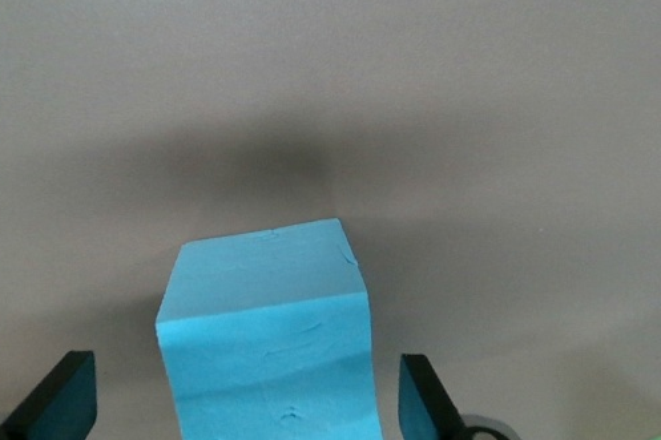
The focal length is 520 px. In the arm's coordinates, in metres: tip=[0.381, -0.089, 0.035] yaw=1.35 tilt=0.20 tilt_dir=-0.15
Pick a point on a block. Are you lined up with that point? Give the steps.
Block: pixel (265, 336)
Going straight down, the gripper lands at: (249, 365)
Offset right in the picture ≈ 0.006 m
Offset up in the picture ≈ 0.019 m
Picture right, in the arm's axes = (cos(yaw), sin(yaw)) = (cos(1.35), sin(1.35)) = (0.219, 0.976)
Picture up, in the arm's axes = (-sin(yaw), cos(yaw)) = (-0.976, 0.219)
Move = offset right × picture right + offset up × picture up = 0.006 × (0.219, 0.976) + 0.019 × (-0.976, 0.219) = (-0.017, 0.010) m
Goal = tip + move = (0.381, -0.089) + (-0.017, 0.010) = (0.364, -0.079) m
Distance to move = √((-0.017)² + 0.010²) = 0.01972 m
Lined up (within 0.02 m)? 0.01972 < 0.02, so yes
